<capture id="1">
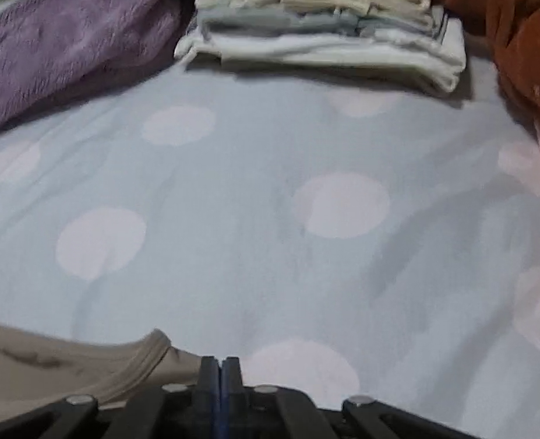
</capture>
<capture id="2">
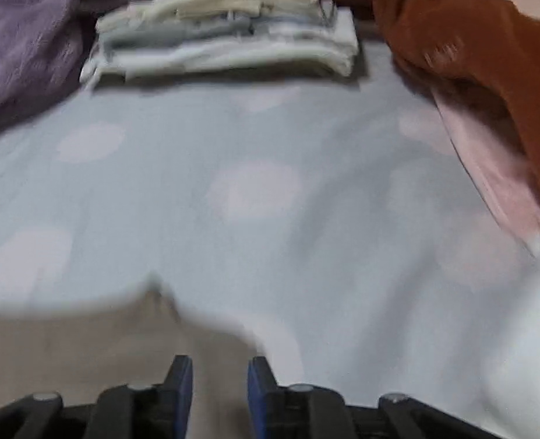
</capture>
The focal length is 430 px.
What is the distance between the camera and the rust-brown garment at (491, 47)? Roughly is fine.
In camera coordinates, the rust-brown garment at (491, 47) has a depth of 0.29 m.
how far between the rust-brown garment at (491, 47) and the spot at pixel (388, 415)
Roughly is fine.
The straight-line distance between the rust-brown garment at (491, 47) and the spot at pixel (388, 415) is 0.31 m.
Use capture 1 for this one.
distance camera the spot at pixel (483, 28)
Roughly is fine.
The spot at pixel (483, 28) lies at roughly 0.41 m from the camera.
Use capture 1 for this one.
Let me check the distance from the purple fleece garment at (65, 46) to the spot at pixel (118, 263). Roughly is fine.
A string stretched from the purple fleece garment at (65, 46) to the spot at pixel (118, 263) would measure 0.31 m.
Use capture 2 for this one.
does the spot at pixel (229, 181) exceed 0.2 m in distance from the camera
yes
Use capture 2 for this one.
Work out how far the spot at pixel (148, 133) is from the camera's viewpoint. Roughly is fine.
The depth of the spot at pixel (148, 133) is 0.40 m.
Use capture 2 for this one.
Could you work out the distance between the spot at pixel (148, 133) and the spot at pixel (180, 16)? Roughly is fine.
The 3D distance between the spot at pixel (148, 133) and the spot at pixel (180, 16) comes to 0.14 m.
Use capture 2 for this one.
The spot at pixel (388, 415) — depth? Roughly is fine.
From where the picture was taken, the spot at pixel (388, 415) is about 0.08 m away.
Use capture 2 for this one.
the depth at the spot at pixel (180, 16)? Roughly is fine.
The estimated depth of the spot at pixel (180, 16) from the camera is 0.42 m.
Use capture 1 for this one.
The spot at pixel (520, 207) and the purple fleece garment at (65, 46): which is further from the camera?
Between the spot at pixel (520, 207) and the purple fleece garment at (65, 46), the more distant from the lens is the purple fleece garment at (65, 46).
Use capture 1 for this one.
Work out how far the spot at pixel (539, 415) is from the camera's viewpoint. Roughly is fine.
Seen from the camera, the spot at pixel (539, 415) lies at a depth of 0.20 m.
